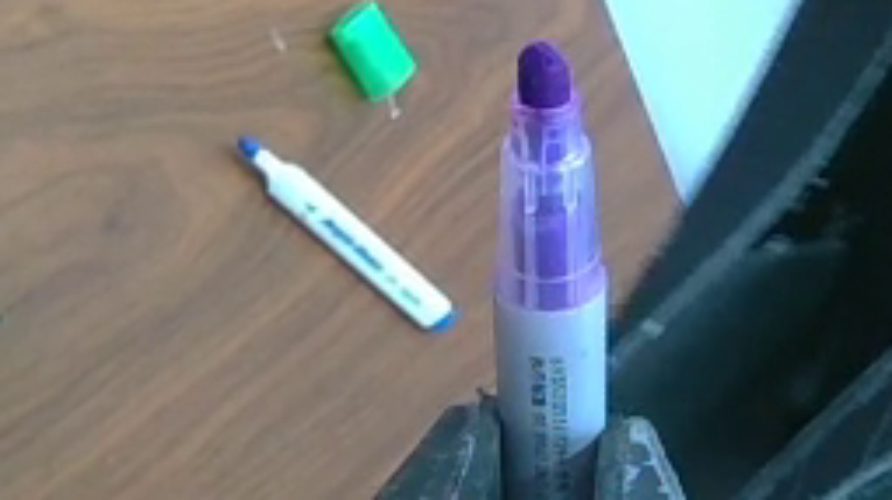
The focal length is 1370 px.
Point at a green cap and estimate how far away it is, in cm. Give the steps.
Position in the image: (372, 47)
Edges: (344, 11), (399, 93)
Size in the image = sqrt((399 - 344)^2 + (93 - 11)^2) = 99 px
Actual size ≈ 3.6 cm
Distance = focal length * actual size / size in the image = 1370 * 3.6 / 99 = 49.8 cm
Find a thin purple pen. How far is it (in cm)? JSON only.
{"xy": [550, 288], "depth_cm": 12.6}
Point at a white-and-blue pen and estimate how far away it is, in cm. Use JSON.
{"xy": [344, 236], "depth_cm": 47.4}
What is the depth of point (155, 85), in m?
0.422
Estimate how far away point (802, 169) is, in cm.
19.4
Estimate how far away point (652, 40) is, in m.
0.794
